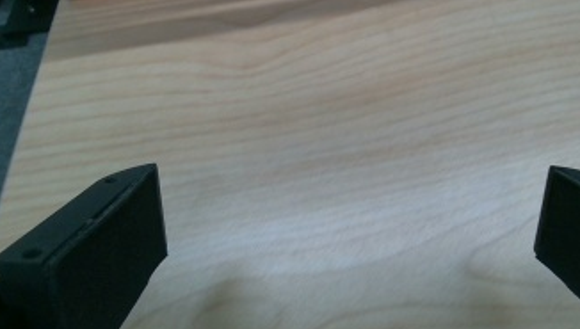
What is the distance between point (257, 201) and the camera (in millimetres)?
128

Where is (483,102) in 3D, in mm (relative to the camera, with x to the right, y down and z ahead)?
(71, -23, 137)

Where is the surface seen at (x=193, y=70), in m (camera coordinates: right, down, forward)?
(-0.040, -0.039, 0.161)

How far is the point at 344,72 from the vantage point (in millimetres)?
152

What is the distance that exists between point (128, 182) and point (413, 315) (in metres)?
0.081

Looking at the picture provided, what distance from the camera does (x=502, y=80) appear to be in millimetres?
141

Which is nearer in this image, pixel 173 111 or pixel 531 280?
pixel 531 280

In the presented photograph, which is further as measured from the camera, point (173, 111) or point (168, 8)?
point (168, 8)

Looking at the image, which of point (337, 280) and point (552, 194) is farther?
point (337, 280)

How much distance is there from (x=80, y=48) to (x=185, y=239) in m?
0.108

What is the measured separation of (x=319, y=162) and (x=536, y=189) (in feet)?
0.232

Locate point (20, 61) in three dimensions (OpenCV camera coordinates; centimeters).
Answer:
(-76.9, -29.6, 114.3)

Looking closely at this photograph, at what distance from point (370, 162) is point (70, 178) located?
106 millimetres

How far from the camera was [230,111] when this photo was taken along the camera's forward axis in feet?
0.487

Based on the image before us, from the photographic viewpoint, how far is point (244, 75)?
156mm

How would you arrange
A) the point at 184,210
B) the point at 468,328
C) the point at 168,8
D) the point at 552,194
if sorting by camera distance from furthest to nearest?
the point at 168,8
the point at 184,210
the point at 468,328
the point at 552,194

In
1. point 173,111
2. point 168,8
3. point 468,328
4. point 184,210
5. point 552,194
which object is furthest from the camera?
point 168,8

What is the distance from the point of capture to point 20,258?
0.190ft

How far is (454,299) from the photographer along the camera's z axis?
0.106 metres

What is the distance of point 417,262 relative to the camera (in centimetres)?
11.2

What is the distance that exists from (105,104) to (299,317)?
0.367 feet

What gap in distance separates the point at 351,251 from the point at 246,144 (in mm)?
53

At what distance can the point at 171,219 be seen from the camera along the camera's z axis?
129 mm
